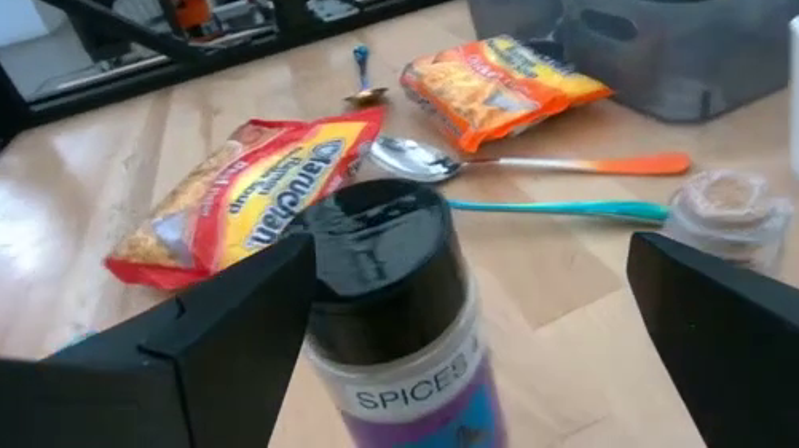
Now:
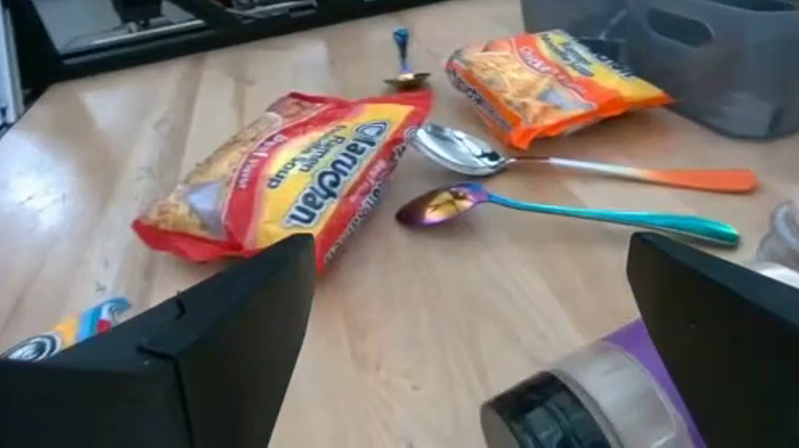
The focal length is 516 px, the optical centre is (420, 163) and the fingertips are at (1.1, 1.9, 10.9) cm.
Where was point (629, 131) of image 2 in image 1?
[575, 126]
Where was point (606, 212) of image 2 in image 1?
[553, 205]
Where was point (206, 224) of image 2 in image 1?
[174, 253]
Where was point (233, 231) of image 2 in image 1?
[200, 258]
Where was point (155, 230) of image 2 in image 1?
[127, 264]
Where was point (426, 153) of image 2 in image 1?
[381, 165]
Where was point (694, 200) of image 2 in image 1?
[634, 185]
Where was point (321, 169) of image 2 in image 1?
[279, 191]
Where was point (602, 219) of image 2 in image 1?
[548, 211]
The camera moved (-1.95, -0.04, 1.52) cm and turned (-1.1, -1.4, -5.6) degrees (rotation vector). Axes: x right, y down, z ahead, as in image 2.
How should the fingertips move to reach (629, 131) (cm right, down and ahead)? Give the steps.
In image 1: (575, 126)
Lens distortion: small
Without the rotation = (575, 126) rotated by (1.1, 1.4, 5.6) degrees = (592, 132)
Parallax in x = 592 − 629 = -37 px
Pixels from centre = 592 − 420 = 172 px
Depth = (focal length × move right − pixels from centre × move ahead) ÷ parallax = (516 × (-1.95) − 172 × 1.52) ÷ (-37) = (-1006.2 − 261.44) ÷ (-37) = -1267.64 ÷ (-37) = 34.3 cm
Right of the camera = (x − centre x) × depth ÷ focal length = (629 − 420) × 34.3 ÷ 516 = 13.9 cm
Down from the camera = (y − centre y) × depth ÷ focal length = (131 − 163) × 34.3 ÷ 516 = -2.1 cm
Offset = (right, down, depth) − fingertips = (13.9, -2.1, 34.3) − (1.1, 1.9, 10.9) = (12.8, -4.0, 23.4) cm
Between the fingers? no
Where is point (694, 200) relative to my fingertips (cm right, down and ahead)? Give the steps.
In image 1: (634, 185)
Lens distortion: small
Without the rotation = (634, 185) rotated by (1.1, 1.4, 5.6) degrees = (646, 197)
Parallax in x = 646 − 694 = -48 px
Pixels from centre = 646 − 420 = 226 px
Depth = (focal length × move right − pixels from centre × move ahead) ÷ parallax = (516 × (-1.95) − 226 × 1.52) ÷ (-48) = (-1006.2 − 343.52) ÷ (-48) = -1349.72 ÷ (-48) = 28.1 cm
Right of the camera = (x − centre x) × depth ÷ focal length = (694 − 420) × 28.1 ÷ 516 = 14.9 cm
Down from the camera = (y − centre y) × depth ÷ focal length = (200 − 163) × 28.1 ÷ 516 = 2.0 cm
Offset = (right, down, depth) − fingertips = (14.9, 2.0, 28.1) − (1.1, 1.9, 10.9) = (13.8, 0.1, 17.2) cm
Between the fingers? no
